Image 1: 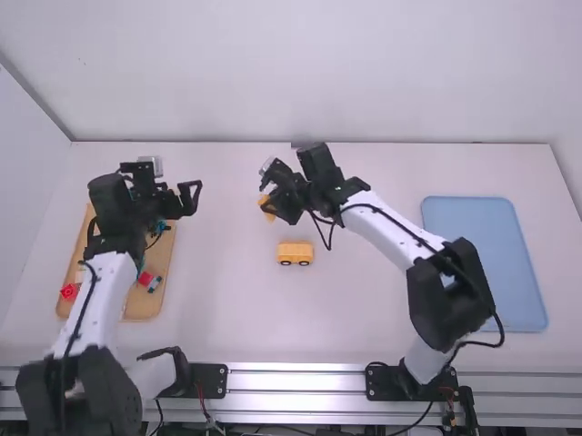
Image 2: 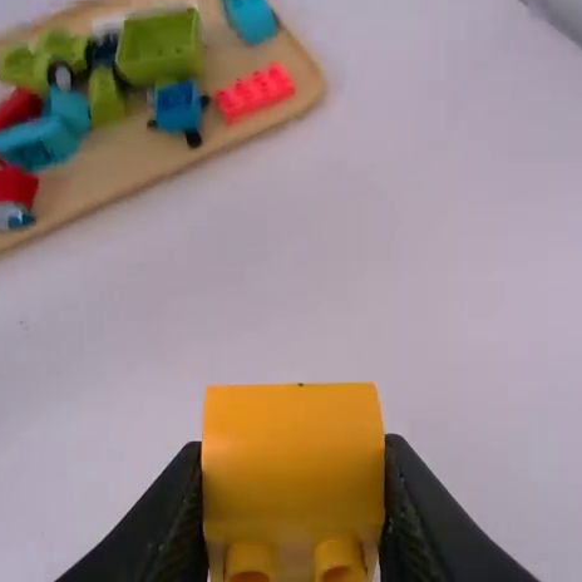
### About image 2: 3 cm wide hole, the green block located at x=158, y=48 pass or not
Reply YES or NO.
NO

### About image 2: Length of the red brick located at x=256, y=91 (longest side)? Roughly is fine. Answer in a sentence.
I'd put the red brick located at x=256, y=91 at 7 cm.

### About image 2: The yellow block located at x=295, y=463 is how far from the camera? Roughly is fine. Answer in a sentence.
The yellow block located at x=295, y=463 sits about 8 cm away.

